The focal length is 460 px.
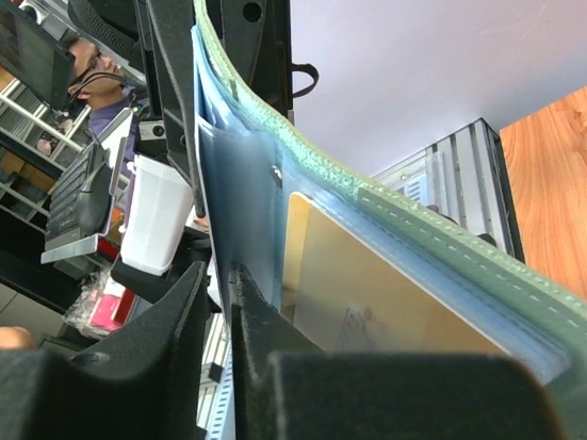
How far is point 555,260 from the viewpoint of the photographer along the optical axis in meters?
0.488

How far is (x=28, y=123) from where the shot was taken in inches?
151.98

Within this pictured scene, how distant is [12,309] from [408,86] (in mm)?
4011

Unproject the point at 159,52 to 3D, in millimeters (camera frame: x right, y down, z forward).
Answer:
(-62, -77, 203)

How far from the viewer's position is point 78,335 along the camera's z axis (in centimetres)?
356.4

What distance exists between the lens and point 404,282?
0.315 ft

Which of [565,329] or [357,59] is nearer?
[565,329]

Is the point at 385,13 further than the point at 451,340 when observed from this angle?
Yes

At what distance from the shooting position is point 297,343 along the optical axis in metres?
0.085

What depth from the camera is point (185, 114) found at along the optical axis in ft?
0.611

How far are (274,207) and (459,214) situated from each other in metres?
0.541

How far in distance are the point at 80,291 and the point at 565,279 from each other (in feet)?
13.763

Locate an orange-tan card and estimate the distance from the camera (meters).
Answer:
(365, 296), 0.107 meters

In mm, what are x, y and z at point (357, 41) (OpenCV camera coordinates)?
(83, -239, 620)

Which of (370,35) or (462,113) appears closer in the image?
(370,35)

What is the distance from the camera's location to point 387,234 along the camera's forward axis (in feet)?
0.309

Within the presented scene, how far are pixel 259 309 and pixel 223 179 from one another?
1.63 inches

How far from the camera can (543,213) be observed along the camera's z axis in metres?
0.527
